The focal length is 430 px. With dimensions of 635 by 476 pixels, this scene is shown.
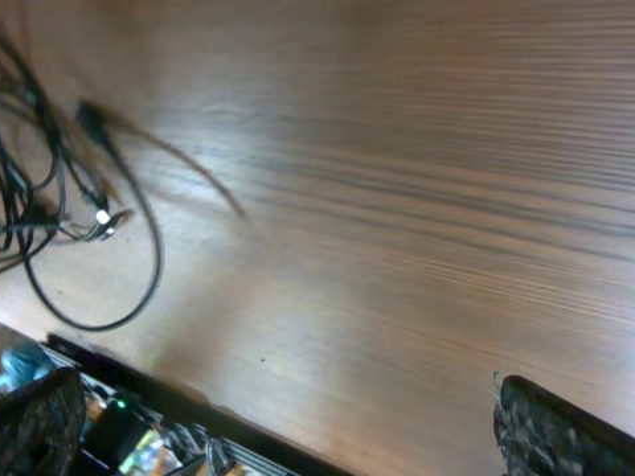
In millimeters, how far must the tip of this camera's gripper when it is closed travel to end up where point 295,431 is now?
341

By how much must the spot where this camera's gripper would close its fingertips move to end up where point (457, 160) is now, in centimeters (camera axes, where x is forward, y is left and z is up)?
(6.8, -5.7, 6.3)

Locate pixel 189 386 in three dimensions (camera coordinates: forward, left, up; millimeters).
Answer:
(466, 141, -164)

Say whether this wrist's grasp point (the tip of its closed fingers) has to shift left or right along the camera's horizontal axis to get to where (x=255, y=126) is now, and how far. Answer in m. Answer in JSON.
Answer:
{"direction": "left", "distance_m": 0.023}

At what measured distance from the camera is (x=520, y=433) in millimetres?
88

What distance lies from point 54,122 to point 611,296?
316mm

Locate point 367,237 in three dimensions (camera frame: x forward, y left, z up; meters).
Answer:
(0.207, -0.023, 0.000)

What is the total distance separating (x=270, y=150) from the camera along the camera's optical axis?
200mm

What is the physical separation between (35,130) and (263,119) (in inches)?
7.77

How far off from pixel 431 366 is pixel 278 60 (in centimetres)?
18.2

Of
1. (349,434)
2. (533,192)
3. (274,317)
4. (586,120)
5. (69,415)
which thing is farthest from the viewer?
(349,434)

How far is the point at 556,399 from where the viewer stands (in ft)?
0.264

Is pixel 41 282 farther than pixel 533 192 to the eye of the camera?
Yes

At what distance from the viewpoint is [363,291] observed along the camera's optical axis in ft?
0.764

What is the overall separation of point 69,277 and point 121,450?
0.717ft

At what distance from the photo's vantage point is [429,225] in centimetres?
18.6

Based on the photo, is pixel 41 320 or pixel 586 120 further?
pixel 41 320

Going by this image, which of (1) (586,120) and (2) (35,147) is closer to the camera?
(1) (586,120)

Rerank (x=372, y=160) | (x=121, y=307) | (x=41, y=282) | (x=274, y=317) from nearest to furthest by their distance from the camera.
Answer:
(x=372, y=160) → (x=274, y=317) → (x=121, y=307) → (x=41, y=282)

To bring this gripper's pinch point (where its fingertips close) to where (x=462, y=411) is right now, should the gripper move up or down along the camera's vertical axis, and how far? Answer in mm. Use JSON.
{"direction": "down", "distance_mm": 70}

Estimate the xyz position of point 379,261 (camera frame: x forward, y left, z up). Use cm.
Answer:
(21.4, -3.0, -1.1)

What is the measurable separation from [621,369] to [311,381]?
199 millimetres

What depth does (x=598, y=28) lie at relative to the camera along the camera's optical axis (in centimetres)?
12.0

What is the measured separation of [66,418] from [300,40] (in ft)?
0.464

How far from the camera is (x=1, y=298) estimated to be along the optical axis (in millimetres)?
629

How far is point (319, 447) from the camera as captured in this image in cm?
40.1

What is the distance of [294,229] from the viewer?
0.227 m
